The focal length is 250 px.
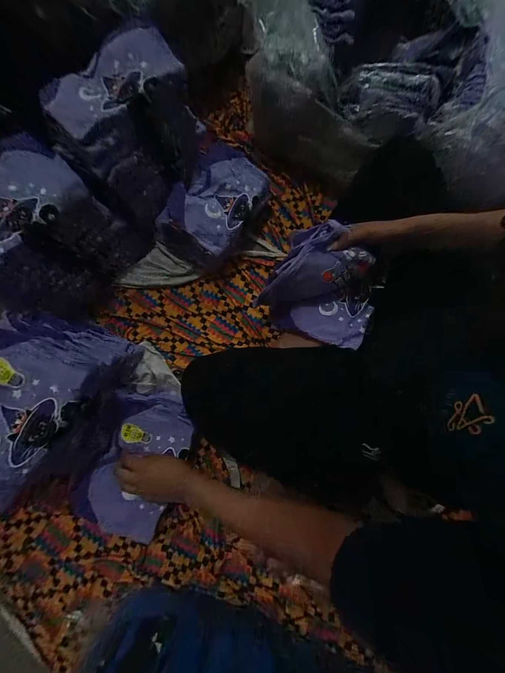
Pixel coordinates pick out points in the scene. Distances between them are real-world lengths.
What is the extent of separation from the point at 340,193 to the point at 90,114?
1.612 ft

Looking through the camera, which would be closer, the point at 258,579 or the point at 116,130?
the point at 116,130

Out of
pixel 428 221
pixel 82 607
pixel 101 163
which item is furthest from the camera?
pixel 82 607

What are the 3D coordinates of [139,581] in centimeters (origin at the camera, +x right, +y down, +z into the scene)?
(-21.2, 46.1, 47.1)

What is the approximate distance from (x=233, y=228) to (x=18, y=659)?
3.056 feet

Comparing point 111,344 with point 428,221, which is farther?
point 111,344

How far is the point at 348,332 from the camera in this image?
45.3 centimetres

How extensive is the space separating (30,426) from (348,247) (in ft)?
1.787

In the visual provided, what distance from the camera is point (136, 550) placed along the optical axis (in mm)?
486

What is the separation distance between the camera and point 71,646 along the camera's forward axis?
45.5cm

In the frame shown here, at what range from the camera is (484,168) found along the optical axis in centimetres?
46.4

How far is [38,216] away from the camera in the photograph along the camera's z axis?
393mm

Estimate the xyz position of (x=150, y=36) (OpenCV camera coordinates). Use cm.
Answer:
(-15.6, -46.2, 38.5)

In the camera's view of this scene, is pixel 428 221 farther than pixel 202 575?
No

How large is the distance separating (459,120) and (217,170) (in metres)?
0.447

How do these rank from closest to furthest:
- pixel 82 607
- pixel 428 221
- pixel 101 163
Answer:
pixel 428 221 → pixel 101 163 → pixel 82 607

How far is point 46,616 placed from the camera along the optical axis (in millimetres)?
462

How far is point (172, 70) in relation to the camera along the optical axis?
41.3 centimetres

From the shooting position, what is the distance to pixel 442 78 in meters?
0.459

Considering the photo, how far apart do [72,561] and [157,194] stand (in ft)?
2.411

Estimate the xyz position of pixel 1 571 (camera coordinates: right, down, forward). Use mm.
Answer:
(-475, 445, 474)

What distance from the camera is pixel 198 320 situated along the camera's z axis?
0.567 meters

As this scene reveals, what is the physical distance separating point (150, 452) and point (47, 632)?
1.215 ft
